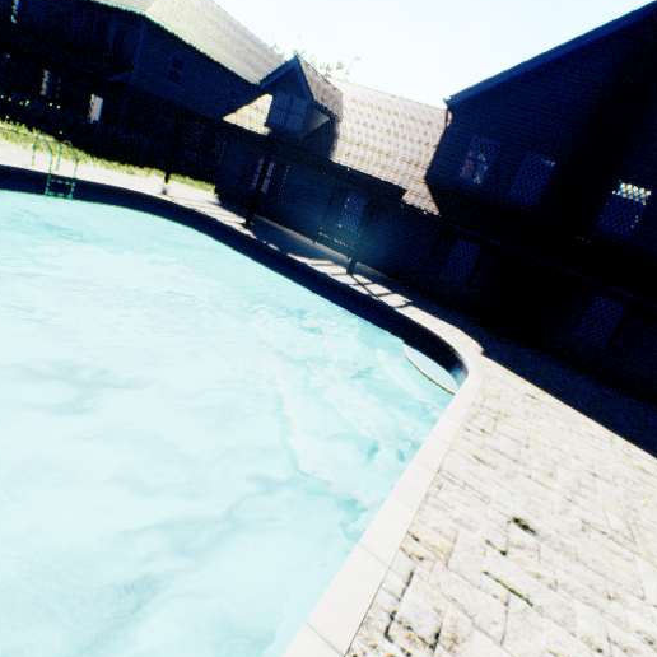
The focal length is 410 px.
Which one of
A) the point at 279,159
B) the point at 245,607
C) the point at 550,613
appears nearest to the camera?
the point at 550,613

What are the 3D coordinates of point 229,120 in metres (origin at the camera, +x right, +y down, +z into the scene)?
(-4.75, -10.08, 19.22)

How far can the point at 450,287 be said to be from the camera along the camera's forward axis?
1568 centimetres

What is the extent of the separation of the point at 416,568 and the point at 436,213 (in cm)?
1288

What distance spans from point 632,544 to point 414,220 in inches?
509

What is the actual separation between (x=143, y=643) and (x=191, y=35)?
2942 centimetres

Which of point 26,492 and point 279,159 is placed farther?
point 279,159

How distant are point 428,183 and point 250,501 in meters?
13.1

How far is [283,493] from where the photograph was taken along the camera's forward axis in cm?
728

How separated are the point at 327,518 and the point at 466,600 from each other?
3.70 meters

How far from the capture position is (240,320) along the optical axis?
13.5 meters

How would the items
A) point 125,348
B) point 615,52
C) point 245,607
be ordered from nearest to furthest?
point 245,607 → point 125,348 → point 615,52

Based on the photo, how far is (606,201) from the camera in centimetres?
1296

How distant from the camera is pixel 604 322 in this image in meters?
13.5

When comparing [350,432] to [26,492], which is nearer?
[26,492]

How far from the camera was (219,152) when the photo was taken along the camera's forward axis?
2989 cm

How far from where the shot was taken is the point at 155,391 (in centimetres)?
855

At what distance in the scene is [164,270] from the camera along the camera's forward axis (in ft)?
49.8

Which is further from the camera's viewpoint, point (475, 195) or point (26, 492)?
point (475, 195)

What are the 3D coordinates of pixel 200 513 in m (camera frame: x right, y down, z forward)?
(-1.91, 2.75, 6.31)

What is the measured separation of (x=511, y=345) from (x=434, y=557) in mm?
10805

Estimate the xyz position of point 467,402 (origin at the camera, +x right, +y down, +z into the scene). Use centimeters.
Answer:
(244, 128, 715)

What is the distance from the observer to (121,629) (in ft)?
15.2
